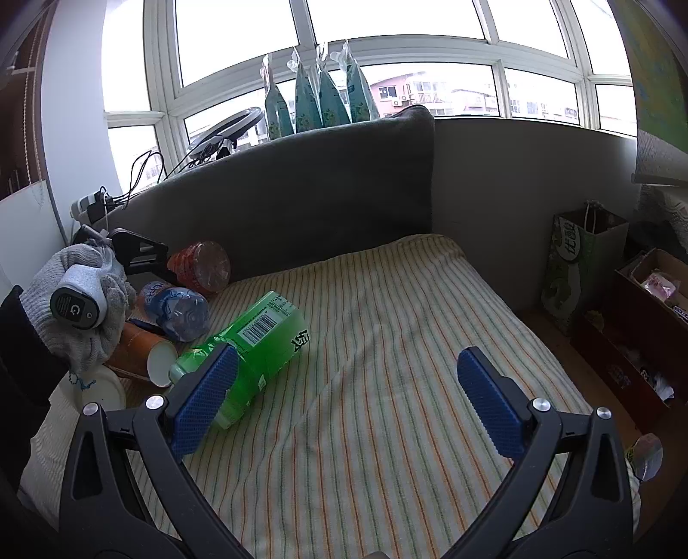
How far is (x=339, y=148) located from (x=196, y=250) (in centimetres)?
25.4

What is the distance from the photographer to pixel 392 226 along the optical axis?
16.51 inches

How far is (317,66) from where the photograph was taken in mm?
443

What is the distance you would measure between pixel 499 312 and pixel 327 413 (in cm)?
17.7

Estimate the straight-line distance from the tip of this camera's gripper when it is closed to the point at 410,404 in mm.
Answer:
81

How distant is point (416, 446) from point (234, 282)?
0.40 meters

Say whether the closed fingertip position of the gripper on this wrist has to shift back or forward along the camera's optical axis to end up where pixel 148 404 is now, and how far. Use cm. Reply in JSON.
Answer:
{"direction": "back", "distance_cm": 7.1}

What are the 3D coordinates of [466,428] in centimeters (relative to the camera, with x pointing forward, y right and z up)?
(13.6, 7.8, -10.0)

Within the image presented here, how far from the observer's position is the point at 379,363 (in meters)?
0.21

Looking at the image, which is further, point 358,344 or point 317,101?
point 317,101

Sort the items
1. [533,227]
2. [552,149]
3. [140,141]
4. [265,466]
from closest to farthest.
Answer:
1. [265,466]
2. [552,149]
3. [533,227]
4. [140,141]

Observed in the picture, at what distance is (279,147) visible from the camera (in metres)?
0.36

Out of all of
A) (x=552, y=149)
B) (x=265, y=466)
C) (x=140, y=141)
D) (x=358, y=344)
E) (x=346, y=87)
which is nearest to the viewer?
(x=265, y=466)

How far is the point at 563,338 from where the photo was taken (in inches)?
16.91

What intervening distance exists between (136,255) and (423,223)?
421 mm

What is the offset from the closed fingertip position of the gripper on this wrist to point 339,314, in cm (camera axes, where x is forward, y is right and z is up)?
(14.9, -0.7, -0.8)

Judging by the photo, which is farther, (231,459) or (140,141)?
(140,141)

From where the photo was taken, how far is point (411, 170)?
0.38 meters

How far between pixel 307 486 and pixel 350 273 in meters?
0.25

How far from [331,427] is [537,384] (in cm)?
15.2

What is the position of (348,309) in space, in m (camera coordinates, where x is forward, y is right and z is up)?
(0.275, 0.004, -0.039)

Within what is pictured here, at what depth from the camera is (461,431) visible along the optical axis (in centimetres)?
13.5

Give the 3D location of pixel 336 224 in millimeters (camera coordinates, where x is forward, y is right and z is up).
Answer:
(412, -14, 75)

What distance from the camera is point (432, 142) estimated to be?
35.1cm

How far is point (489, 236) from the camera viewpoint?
44.1 cm

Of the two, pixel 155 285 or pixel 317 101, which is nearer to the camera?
pixel 155 285

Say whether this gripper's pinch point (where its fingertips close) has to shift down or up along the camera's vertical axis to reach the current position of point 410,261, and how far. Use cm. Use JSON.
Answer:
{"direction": "up", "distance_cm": 5.0}
